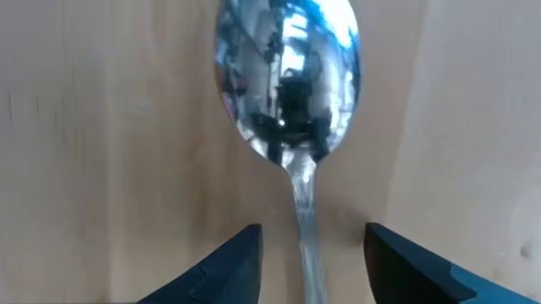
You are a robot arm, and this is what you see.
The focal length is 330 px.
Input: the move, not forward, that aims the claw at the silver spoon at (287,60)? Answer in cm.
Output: 1.0 to the left / 5.5 up
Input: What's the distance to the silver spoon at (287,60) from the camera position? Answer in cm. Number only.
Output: 8.7
